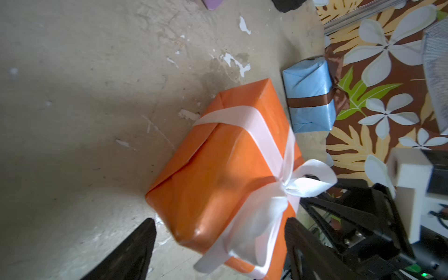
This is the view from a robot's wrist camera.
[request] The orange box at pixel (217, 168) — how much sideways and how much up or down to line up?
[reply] 0.4cm left; 2.6cm up.
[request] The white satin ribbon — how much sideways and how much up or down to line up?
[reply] 3.0cm right; 0.3cm up.
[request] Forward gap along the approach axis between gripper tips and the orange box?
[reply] Roughly 2.0cm.
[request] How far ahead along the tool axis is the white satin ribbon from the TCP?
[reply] Roughly 1.3cm.
